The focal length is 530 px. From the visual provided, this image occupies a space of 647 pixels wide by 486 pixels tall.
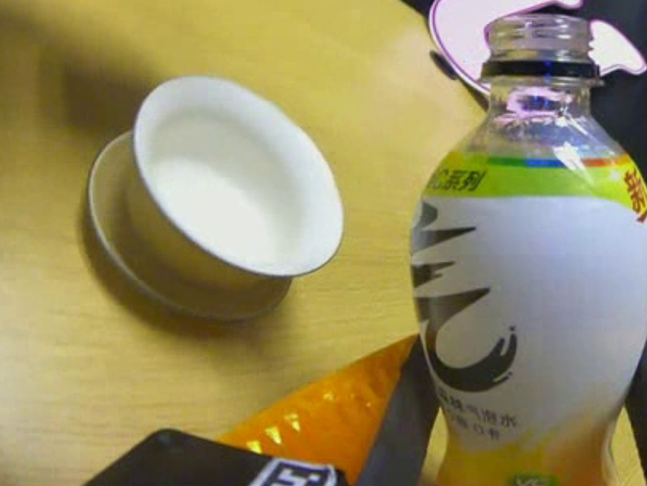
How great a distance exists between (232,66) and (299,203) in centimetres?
20.5

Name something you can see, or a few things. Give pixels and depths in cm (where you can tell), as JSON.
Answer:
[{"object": "uncapped water bottle", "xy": [535, 290]}, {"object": "white teacup", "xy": [221, 194], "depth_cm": 22.3}]

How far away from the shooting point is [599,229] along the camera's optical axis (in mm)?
99

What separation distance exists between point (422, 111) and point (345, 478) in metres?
0.564

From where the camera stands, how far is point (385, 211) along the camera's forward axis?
412mm

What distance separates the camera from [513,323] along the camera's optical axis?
0.358 ft

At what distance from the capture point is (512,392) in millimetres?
117

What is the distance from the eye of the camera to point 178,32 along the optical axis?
337mm

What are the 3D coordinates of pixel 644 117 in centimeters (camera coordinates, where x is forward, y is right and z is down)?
(65.5, 49.3, -21.3)

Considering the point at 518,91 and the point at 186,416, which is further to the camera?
the point at 186,416

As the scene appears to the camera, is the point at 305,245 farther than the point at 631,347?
Yes

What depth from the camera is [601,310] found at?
0.347ft

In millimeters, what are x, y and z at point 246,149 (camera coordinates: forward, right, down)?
(229, -36, -45)

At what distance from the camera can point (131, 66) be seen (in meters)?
0.285

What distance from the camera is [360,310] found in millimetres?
315

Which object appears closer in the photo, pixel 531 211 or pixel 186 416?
pixel 531 211

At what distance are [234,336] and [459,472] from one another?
0.116 meters

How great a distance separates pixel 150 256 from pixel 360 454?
12.7 cm
